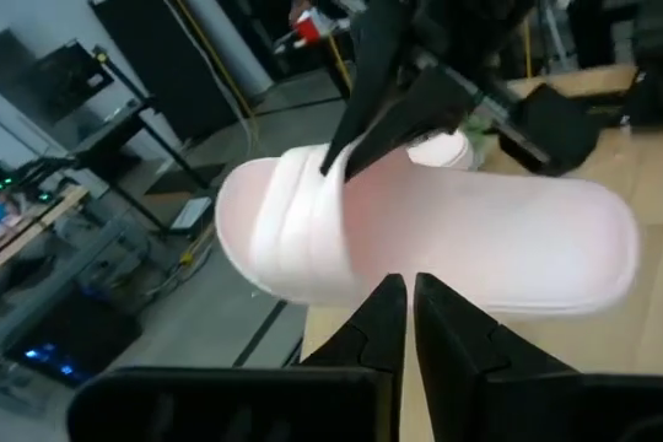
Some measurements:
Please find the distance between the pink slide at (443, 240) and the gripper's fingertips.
11.1 cm
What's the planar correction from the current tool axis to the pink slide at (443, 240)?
right 2.8 cm / down 2.6 cm
